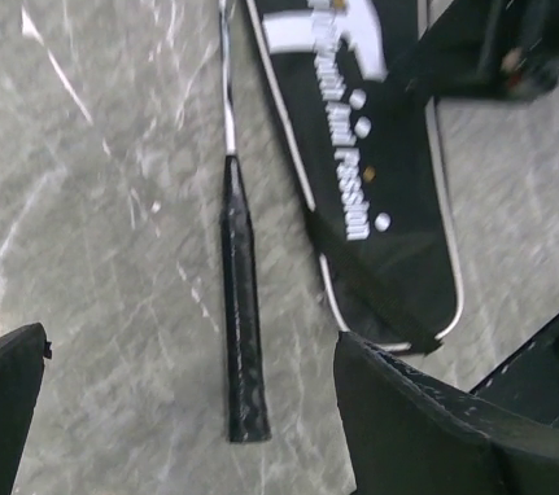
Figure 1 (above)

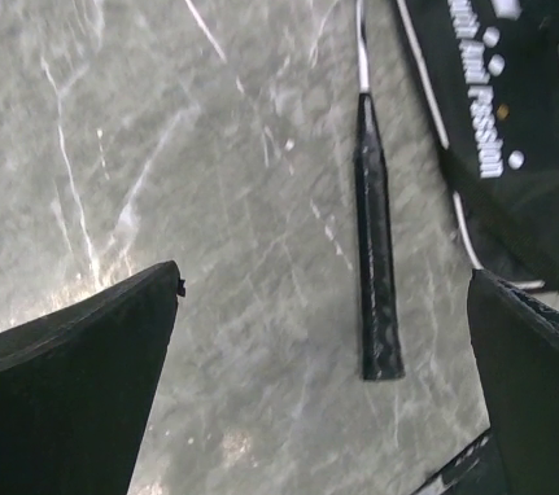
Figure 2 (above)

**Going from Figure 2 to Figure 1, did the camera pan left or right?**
right

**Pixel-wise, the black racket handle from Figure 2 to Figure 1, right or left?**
left

